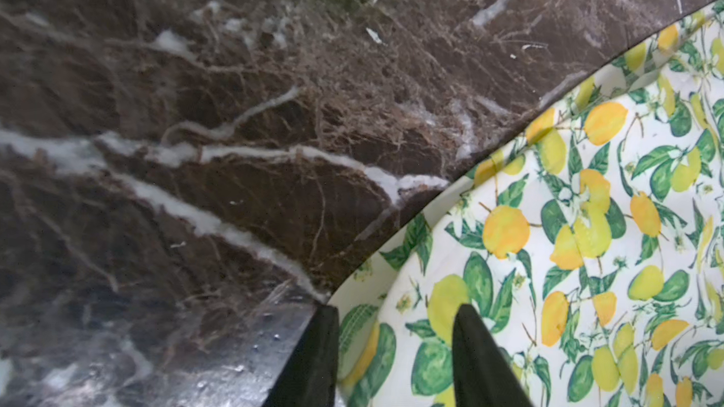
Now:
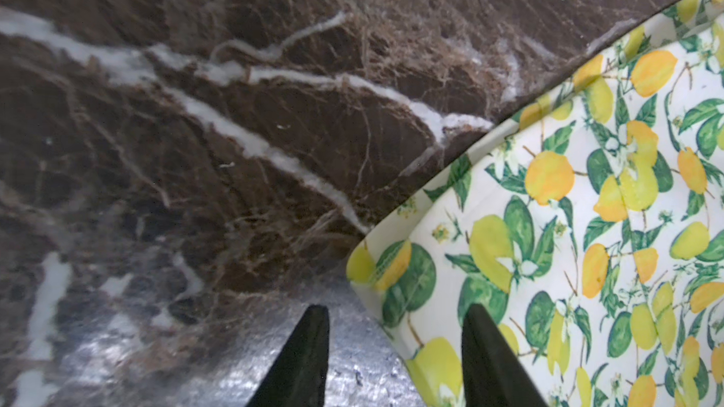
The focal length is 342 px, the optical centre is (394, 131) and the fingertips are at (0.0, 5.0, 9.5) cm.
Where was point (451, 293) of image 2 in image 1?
[406, 362]
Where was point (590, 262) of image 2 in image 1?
[549, 310]
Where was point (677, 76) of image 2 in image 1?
[628, 126]
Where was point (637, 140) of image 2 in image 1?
[590, 188]
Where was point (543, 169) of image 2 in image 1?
[499, 223]
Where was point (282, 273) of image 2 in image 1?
[235, 348]
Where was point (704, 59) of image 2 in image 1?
[653, 109]
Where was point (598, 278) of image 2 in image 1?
[558, 325]
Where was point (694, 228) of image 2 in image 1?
[649, 271]
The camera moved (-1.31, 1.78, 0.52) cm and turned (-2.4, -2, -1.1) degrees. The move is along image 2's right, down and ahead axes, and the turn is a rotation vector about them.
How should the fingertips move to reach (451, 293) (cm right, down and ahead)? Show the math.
Match in image 1: (406, 362)
Lens distortion: small, but non-square pixels can throw off triangulation
Depth ≈ 11.7 cm
Right of the camera ≈ 2.0 cm
Down from the camera ≈ 5.2 cm
Offset = (right, down, depth) − fingertips = (2.0, 5.2, 11.7) − (0.0, 5.0, 9.5) = (2.0, 0.2, 2.2) cm
Is that point where the fingertips would close? no
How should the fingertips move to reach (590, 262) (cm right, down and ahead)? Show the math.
Match in image 1: (549, 310)
Lens distortion: small, but non-square pixels can throw off triangulation
Depth ≈ 15.7 cm
Right of the camera ≈ 9.0 cm
Down from the camera ≈ 5.7 cm
Offset = (right, down, depth) − fingertips = (9.0, 5.7, 15.7) − (0.0, 5.0, 9.5) = (9.0, 0.7, 6.2) cm
Is that point where the fingertips would close? no
